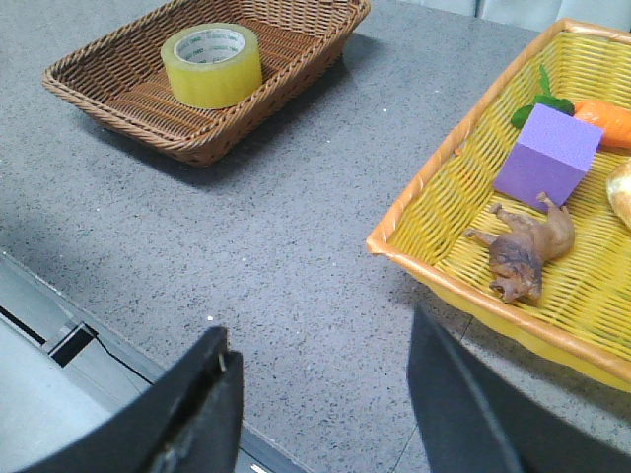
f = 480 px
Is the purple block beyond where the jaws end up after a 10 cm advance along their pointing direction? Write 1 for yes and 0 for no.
1

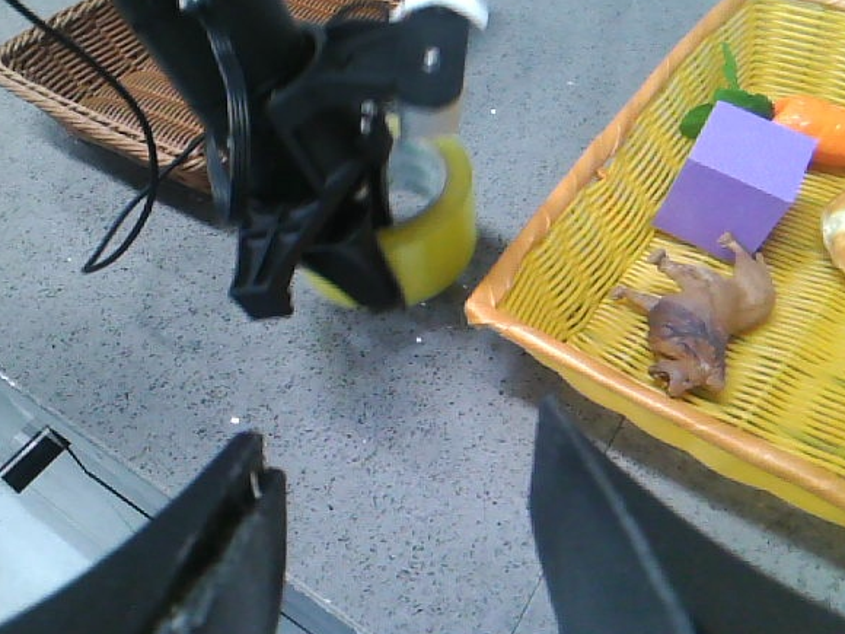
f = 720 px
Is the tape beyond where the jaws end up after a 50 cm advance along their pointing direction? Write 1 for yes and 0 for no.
0

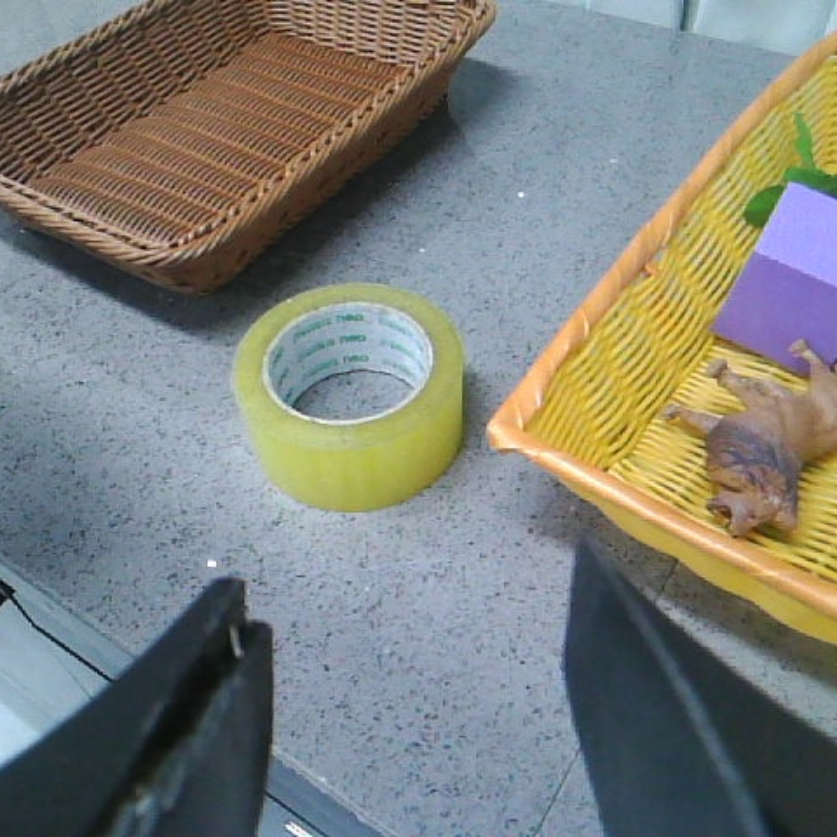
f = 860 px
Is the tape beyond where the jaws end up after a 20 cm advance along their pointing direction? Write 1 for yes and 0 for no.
1

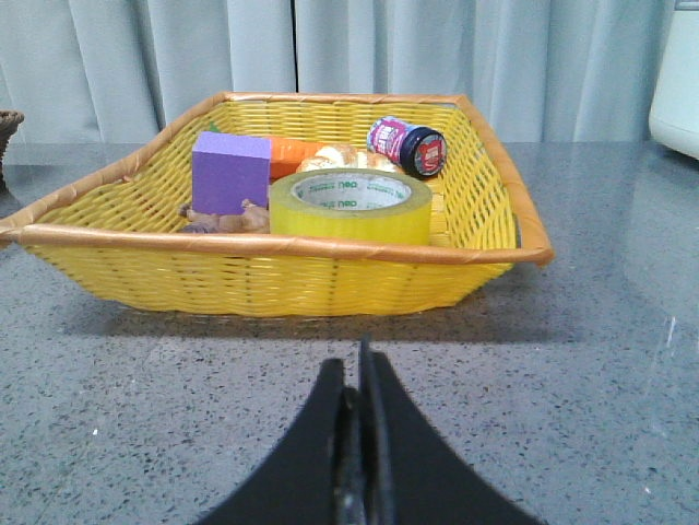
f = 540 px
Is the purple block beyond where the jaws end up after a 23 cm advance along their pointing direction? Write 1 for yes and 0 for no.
1

